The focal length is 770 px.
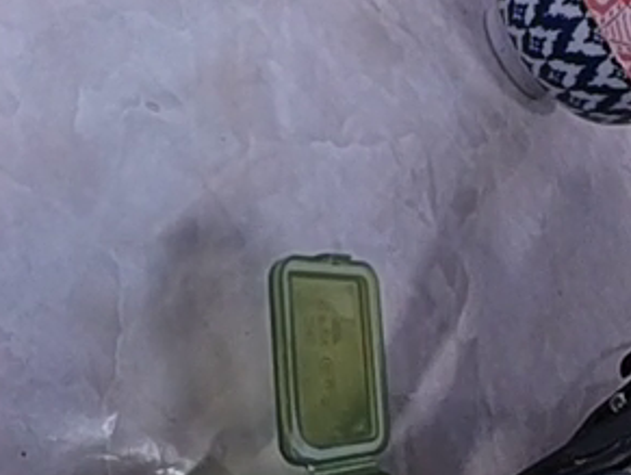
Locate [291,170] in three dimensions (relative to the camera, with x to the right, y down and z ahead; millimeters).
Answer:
(-6, -18, 200)

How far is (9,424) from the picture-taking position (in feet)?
0.398

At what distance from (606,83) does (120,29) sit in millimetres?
196

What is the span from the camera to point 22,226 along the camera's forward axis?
0.137 metres

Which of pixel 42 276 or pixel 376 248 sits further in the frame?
pixel 376 248

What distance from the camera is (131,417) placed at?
139 millimetres

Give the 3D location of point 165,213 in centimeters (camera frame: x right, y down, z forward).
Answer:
(-3.2, -0.5, 16.4)

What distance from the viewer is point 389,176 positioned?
9.11 inches

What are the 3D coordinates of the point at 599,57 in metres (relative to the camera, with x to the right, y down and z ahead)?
(0.110, -0.069, 0.277)

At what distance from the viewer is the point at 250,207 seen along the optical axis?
0.183 m

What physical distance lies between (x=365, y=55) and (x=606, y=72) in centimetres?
10.3

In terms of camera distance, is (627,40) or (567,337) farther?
(627,40)

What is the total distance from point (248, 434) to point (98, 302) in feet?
0.140

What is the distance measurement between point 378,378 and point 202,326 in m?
0.038

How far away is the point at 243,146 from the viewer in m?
0.189

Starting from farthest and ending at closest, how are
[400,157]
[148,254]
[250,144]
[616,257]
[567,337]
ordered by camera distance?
[616,257]
[567,337]
[400,157]
[250,144]
[148,254]

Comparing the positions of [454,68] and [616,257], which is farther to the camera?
[616,257]

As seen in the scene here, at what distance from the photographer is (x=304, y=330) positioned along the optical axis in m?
0.146

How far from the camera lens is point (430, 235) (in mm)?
237

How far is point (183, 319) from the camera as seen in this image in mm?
157

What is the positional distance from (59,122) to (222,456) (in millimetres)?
76

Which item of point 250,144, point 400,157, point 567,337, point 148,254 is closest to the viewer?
point 148,254

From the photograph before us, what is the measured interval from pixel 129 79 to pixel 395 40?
0.125 meters
